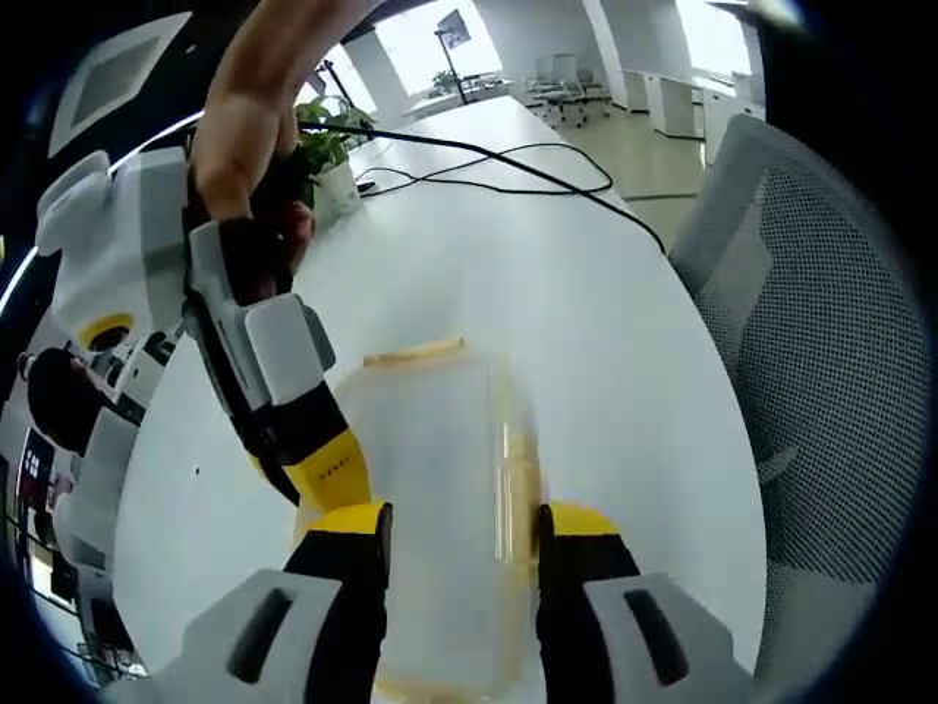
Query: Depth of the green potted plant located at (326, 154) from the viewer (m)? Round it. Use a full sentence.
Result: The camera sees the green potted plant located at (326, 154) at a depth of 0.48 m.
